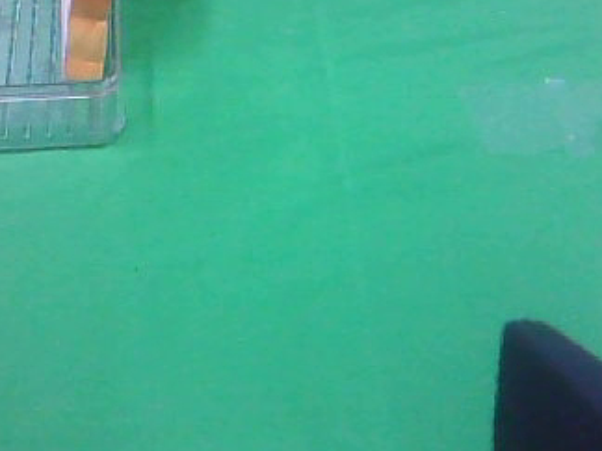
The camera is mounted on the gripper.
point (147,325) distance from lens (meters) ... 0.40
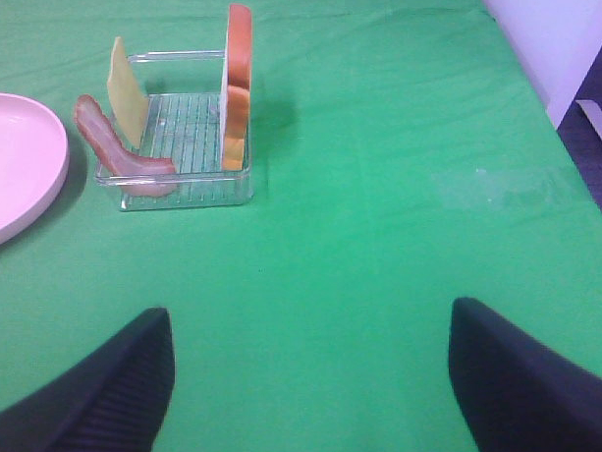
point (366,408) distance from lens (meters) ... 0.35
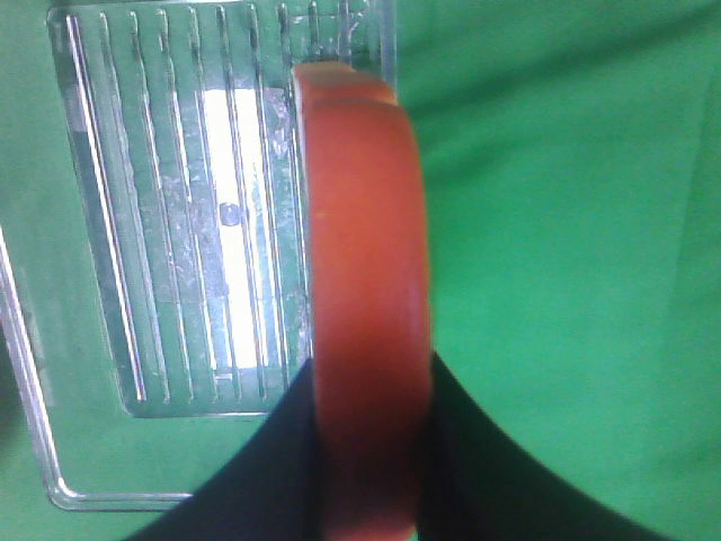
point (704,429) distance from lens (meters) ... 0.25
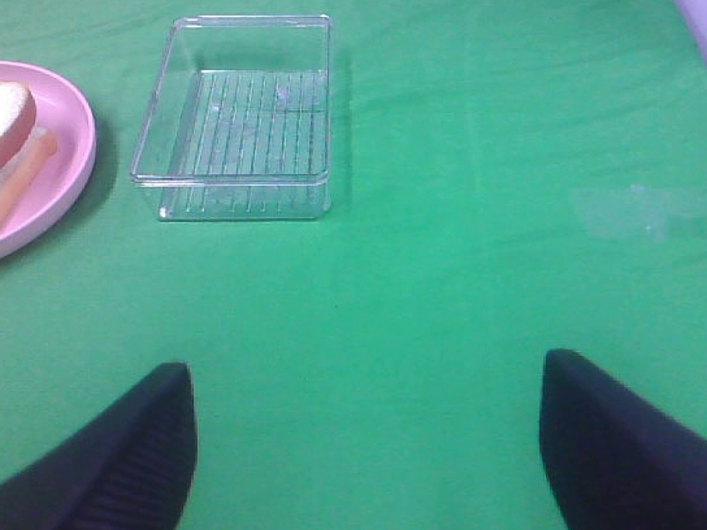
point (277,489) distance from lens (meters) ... 0.35
